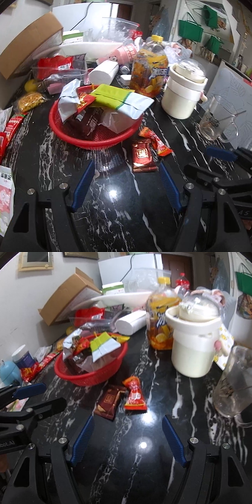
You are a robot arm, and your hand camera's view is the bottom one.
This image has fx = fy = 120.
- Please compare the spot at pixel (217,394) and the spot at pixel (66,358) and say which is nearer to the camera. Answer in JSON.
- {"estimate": "spot at pixel (217,394)"}
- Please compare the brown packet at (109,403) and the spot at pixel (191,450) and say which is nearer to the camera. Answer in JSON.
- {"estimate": "spot at pixel (191,450)"}
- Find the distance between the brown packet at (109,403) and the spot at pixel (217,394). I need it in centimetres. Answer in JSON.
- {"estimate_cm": 19.6}
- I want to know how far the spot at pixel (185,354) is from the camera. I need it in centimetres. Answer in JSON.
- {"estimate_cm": 20.0}
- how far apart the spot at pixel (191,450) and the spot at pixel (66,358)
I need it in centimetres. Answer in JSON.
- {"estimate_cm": 28.5}
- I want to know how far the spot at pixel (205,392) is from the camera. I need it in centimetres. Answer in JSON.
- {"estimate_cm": 20.2}
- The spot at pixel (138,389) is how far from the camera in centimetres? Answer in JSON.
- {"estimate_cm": 21.9}
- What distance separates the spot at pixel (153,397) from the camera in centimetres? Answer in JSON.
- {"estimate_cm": 21.6}
